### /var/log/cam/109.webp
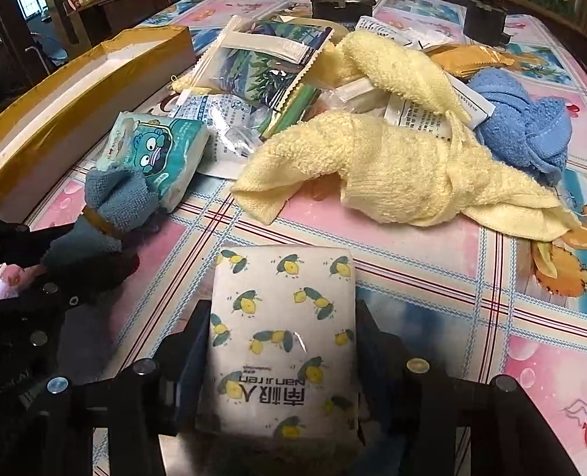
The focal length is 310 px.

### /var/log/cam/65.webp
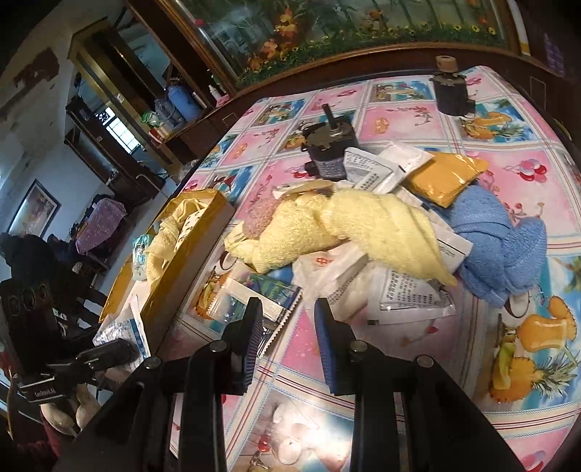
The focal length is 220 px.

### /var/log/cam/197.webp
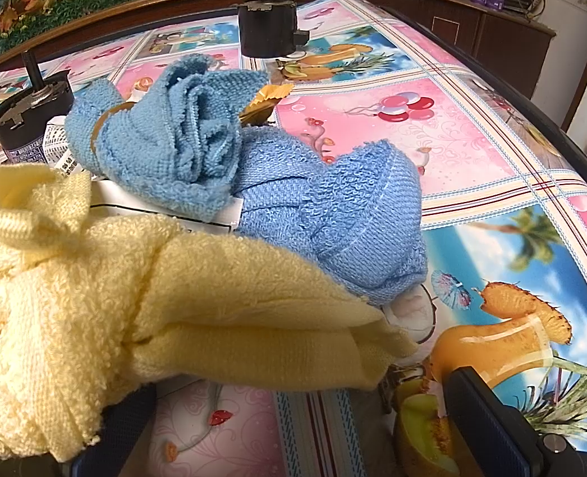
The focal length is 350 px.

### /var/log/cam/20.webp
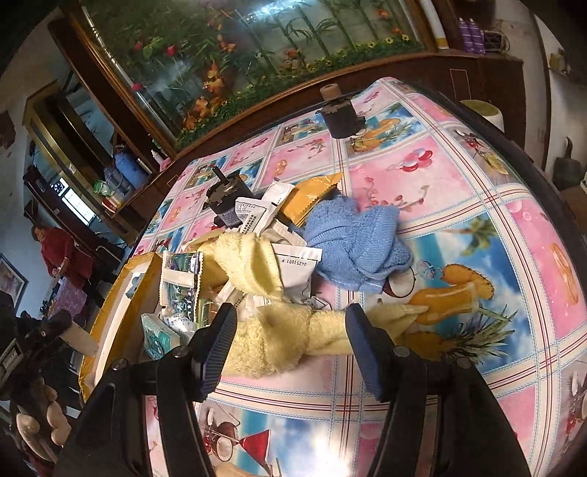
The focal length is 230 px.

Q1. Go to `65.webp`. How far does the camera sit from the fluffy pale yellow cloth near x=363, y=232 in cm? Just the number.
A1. 13.5

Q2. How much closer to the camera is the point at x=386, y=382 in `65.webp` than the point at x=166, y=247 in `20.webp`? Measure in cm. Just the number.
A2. 36.3

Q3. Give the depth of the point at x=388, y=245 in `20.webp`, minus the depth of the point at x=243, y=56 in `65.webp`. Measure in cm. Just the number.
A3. -89.4

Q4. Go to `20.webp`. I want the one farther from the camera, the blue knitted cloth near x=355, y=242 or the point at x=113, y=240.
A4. point at x=113, y=240

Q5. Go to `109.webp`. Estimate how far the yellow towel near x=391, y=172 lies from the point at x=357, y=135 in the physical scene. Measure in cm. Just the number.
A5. 2.1

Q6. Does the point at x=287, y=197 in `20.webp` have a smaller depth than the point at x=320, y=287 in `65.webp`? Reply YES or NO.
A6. NO

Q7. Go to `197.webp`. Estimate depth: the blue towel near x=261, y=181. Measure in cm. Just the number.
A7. 11.0

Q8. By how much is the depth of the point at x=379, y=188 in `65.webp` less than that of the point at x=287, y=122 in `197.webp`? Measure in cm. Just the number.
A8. 4.5

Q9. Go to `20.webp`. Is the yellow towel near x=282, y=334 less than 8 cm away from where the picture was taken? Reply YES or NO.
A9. NO

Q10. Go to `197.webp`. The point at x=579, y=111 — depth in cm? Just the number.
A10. 79.9

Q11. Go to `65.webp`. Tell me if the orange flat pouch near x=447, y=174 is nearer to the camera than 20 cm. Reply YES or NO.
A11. YES

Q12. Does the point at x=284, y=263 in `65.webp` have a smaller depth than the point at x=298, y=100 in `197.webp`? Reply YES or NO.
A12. YES

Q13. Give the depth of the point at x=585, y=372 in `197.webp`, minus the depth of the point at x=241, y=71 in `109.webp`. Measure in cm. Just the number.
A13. -7.5

